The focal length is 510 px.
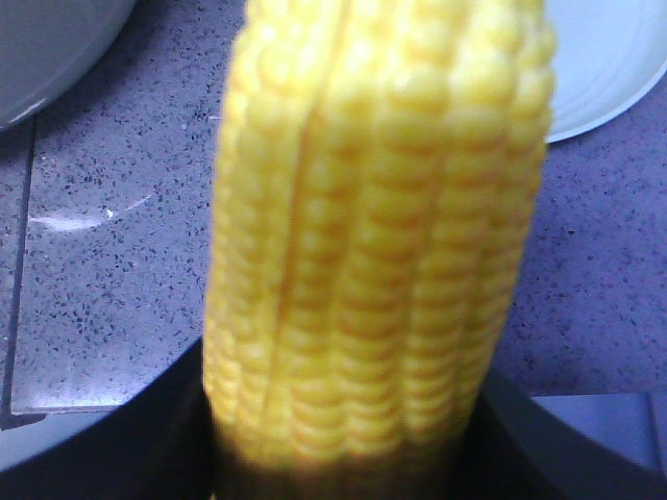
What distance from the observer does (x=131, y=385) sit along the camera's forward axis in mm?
230

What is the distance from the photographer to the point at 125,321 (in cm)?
23.6

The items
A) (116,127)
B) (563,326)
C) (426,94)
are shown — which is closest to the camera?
(426,94)

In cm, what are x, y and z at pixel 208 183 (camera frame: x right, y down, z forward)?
(-6.0, -2.4, 25.1)

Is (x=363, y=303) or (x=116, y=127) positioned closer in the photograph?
(x=363, y=303)

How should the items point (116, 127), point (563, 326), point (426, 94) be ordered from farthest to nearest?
point (116, 127), point (563, 326), point (426, 94)

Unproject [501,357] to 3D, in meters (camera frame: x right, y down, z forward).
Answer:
(0.076, 0.057, 0.233)

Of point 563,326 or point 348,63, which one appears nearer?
point 348,63

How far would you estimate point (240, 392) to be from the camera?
0.259 ft

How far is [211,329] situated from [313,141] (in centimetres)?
3.7

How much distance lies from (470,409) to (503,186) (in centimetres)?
3.9

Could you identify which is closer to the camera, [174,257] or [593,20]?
[174,257]

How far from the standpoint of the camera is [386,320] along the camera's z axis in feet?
0.232

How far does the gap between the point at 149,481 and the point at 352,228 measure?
0.132ft

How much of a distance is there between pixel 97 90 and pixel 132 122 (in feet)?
0.087

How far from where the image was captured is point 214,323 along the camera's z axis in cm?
8.0

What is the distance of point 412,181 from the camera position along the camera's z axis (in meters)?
0.064

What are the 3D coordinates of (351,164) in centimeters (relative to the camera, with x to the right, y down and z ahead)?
(0.2, -0.8, 6.3)

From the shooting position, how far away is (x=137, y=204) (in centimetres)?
24.9

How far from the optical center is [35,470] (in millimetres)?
62

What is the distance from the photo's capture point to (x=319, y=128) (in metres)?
0.062

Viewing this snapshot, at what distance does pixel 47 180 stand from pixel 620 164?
27.8 cm

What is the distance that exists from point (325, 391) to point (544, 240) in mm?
197
